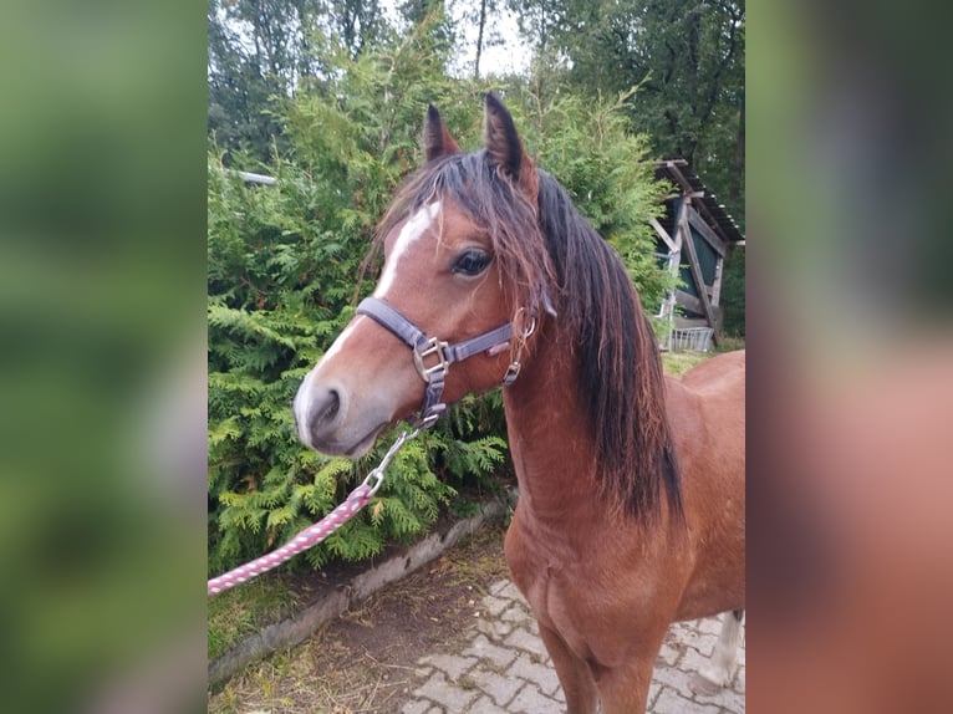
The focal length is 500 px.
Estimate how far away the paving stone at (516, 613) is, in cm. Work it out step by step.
Edges: (499, 617), (532, 617)
Actual span ≈ 16.7 cm
Span in pixels = 532 − 499 = 33 px
Depth = focal length × actual span / span in pixels = 500 × 16.7 / 33 = 253.0 cm
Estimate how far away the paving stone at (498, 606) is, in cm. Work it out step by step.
Edges: (481, 603), (511, 603)
Actual span ≈ 15.7 cm
Span in pixels = 511 − 481 = 30 px
Depth = focal length × actual span / span in pixels = 500 × 15.7 / 30 = 261.7 cm
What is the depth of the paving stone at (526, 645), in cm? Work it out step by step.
Edges: (505, 638), (548, 657)
Actual span ≈ 22.1 cm
Span in pixels = √((548 − 505)² + (657 − 638)²) = 47 px
Depth = focal length × actual span / span in pixels = 500 × 22.1 / 47 = 235.1 cm
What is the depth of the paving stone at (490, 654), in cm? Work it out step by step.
Edges: (468, 644), (511, 664)
Actual span ≈ 21.5 cm
Span in pixels = √((511 − 468)² + (664 − 644)²) = 47 px
Depth = focal length × actual span / span in pixels = 500 × 21.5 / 47 = 228.7 cm
